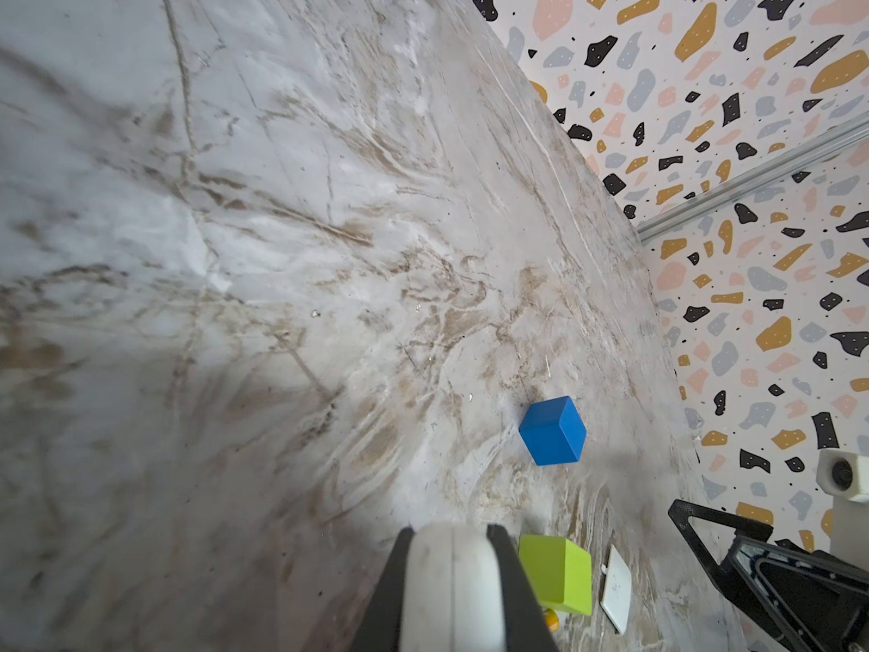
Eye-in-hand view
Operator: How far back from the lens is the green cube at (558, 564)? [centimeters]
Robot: ~19.6 cm
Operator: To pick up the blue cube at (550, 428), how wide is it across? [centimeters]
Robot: ~4.2 cm
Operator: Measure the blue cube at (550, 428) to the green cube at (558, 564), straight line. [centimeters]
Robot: ~7.1 cm
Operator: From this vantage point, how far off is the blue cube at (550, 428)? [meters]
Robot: ~0.234 m
